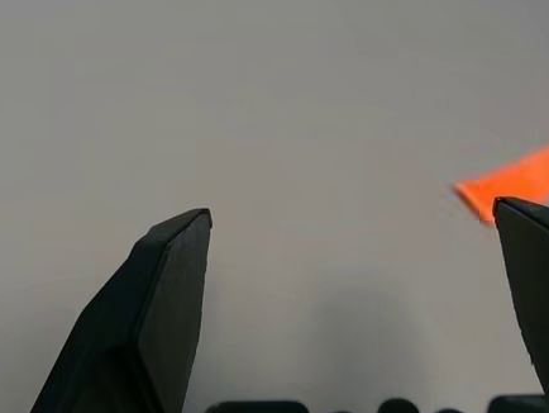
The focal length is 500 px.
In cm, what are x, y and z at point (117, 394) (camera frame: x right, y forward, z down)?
(-2.5, 8.2, 3.0)

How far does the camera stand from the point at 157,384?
0.086 m

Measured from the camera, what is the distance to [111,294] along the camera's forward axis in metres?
0.089

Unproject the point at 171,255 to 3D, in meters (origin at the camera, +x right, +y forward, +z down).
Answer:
(-0.020, 0.101, 0.010)

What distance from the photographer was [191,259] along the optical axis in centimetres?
11.3

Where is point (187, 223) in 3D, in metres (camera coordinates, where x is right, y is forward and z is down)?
(-0.019, 0.113, 0.004)

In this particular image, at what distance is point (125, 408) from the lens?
84 mm

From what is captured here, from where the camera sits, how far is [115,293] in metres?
0.089

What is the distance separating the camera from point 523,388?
180 millimetres

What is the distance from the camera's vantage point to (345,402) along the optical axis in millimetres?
164

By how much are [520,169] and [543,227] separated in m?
0.187

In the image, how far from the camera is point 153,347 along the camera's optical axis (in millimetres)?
87

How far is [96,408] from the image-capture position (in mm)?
76
